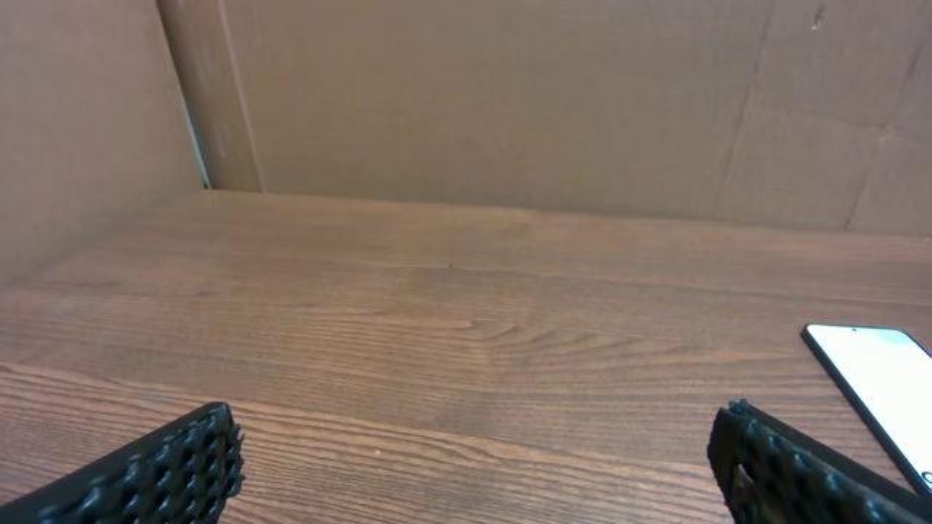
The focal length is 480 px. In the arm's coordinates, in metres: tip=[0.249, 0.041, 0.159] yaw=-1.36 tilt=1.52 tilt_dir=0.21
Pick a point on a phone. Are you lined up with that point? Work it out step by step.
Phone: pixel (875, 361)
Going straight down, the gripper lands: below the picture
Gap right in the picture ≈ 0.295 m
Gap up in the picture ≈ 0.194 m
Picture right, in the arm's axes = (cos(yaw), sin(yaw)) = (cos(-1.36), sin(-1.36)) = (0.209, -0.978)
Picture up, in the arm's axes = (-sin(yaw), cos(yaw)) = (0.978, 0.209)
Move = gap right * picture right + gap up * picture up = 0.295 * (0.209, -0.978) + 0.194 * (0.978, 0.209) = (0.251, -0.248) m
Target = tip + move = (0.249, 0.041) + (0.251, -0.248) = (0.500, -0.207) m
Distance to move = sqrt(0.251^2 + (-0.248)^2) = 0.353 m
Lined up (within 0.02 m)? 0.353 >= 0.02, so no
